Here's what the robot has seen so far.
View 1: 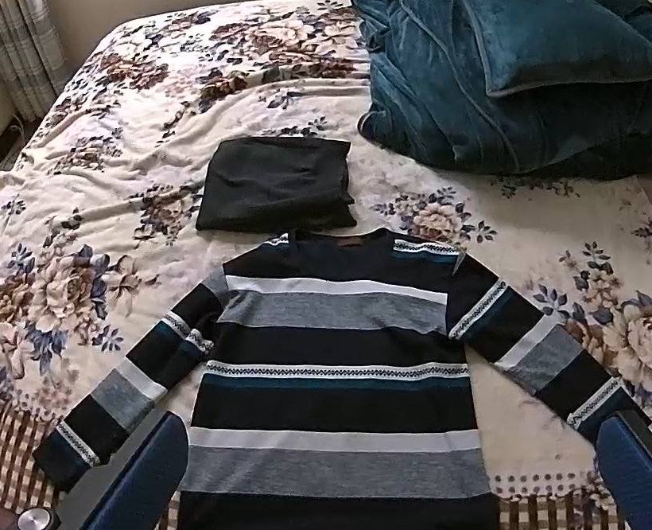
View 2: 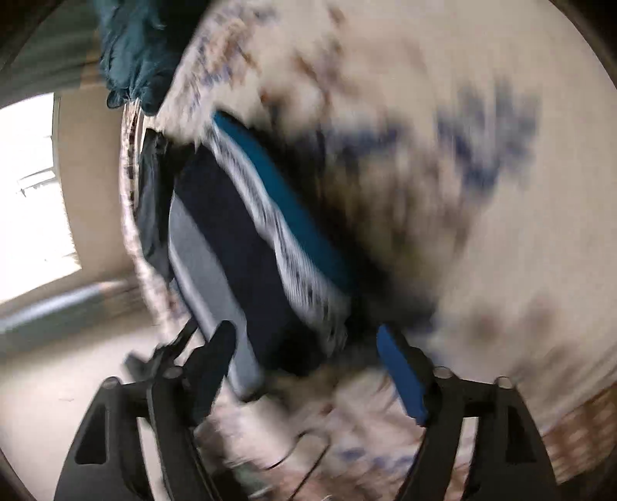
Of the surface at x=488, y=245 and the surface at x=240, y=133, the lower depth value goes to the surface at x=488, y=245.
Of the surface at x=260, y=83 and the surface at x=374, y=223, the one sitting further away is the surface at x=260, y=83.
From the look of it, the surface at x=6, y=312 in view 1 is 103.9 centimetres from the camera.
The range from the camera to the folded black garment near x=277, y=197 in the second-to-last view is 112.0 centimetres.
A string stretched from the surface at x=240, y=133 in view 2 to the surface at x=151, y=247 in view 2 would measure 38.4 centimetres.
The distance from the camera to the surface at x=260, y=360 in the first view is 94.7 centimetres.
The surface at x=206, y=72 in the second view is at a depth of 23.7 centimetres.
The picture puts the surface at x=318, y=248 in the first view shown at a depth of 109.4 centimetres.
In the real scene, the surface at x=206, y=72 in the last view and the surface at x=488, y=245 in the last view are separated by 38.7 centimetres, point to point.
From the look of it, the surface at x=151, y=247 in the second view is 40.5 centimetres from the camera.
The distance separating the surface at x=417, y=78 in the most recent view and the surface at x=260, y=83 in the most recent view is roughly 14.8 centimetres.
